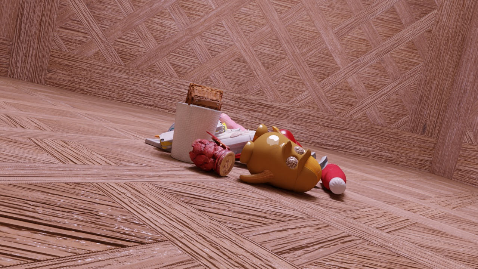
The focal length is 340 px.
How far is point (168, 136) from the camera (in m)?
1.09
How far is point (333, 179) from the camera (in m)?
1.00
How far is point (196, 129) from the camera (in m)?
0.95
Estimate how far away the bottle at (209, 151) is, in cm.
91.1
